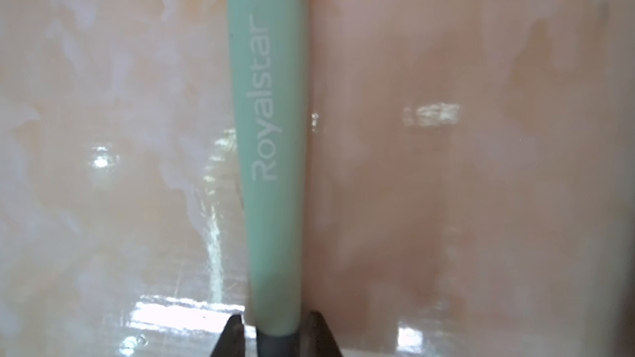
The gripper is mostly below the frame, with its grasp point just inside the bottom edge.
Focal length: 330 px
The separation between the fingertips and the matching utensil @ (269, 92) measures 0.065 m.
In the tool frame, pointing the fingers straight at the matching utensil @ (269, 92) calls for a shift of 0.001 m to the left and 0.064 m up.
